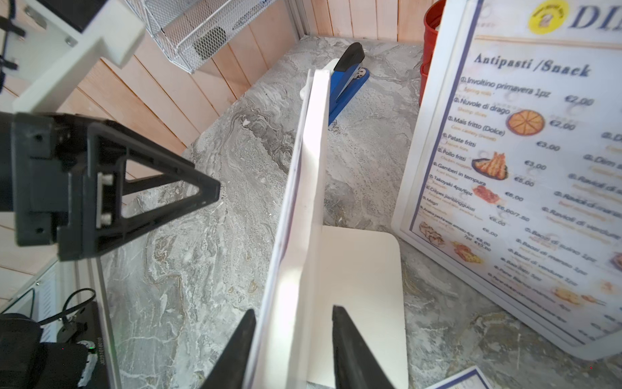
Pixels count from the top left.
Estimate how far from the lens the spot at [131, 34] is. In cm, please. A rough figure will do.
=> 13 cm
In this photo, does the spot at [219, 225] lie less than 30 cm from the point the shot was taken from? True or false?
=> false
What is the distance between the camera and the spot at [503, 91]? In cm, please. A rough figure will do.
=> 14 cm
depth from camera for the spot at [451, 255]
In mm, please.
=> 231 mm
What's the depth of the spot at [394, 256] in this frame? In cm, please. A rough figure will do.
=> 27 cm
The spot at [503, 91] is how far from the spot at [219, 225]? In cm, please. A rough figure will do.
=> 38 cm
